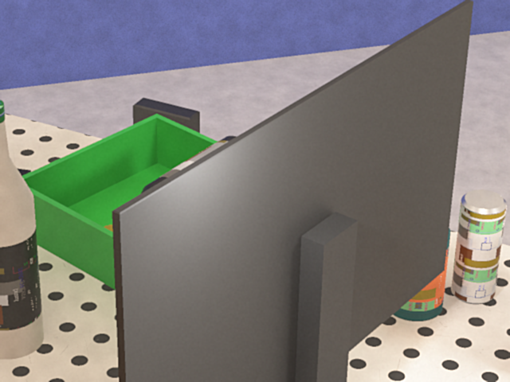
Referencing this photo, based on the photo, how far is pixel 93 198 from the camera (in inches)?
71.86

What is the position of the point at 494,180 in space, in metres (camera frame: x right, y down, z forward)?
(0.659, -0.030, 3.743)

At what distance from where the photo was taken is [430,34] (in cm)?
131.8

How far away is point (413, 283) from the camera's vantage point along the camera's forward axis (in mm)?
1478

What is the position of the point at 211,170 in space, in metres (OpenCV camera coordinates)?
(-0.035, -0.016, 1.084)

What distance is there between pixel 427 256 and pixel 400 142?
19.3 centimetres

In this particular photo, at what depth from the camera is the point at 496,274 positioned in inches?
63.87

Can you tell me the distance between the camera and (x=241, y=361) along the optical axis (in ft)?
4.022

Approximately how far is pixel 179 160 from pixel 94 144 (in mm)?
132

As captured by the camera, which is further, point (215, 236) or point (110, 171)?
point (110, 171)

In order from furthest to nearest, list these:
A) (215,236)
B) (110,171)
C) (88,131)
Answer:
(88,131), (110,171), (215,236)

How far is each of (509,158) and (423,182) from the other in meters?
2.497

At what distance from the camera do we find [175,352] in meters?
1.130

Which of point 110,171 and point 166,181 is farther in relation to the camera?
point 110,171

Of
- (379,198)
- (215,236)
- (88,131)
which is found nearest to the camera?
(215,236)

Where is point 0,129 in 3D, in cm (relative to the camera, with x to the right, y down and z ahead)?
(-26.4, -6.4, 140.9)

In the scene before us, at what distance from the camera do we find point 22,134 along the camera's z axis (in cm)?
198.3

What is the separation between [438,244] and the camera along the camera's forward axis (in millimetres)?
1499

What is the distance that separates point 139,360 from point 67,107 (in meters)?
3.047

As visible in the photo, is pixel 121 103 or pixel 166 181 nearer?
pixel 166 181

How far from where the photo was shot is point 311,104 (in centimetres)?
117.8

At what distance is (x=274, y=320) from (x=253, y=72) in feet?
10.147

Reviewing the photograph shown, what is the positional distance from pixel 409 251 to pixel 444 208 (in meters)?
0.072
